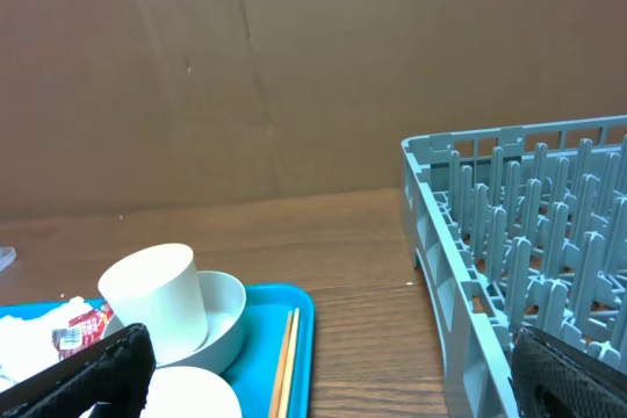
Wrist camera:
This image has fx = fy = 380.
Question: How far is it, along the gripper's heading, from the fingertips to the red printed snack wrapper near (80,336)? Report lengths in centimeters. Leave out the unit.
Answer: 20.1

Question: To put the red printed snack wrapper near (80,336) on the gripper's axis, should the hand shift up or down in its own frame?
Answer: down

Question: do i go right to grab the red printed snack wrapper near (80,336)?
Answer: no

